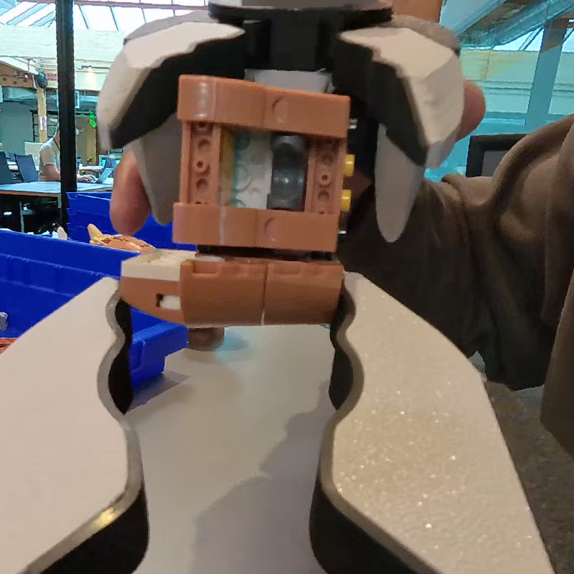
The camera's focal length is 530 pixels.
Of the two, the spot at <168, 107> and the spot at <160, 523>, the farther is the spot at <160, 523>.
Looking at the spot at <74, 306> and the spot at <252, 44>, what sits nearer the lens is the spot at <74, 306>.
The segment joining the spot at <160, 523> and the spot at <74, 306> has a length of 20 cm.
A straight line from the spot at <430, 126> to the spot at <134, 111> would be 7 cm long.
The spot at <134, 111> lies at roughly 13 cm from the camera.
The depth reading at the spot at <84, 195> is 94 cm.
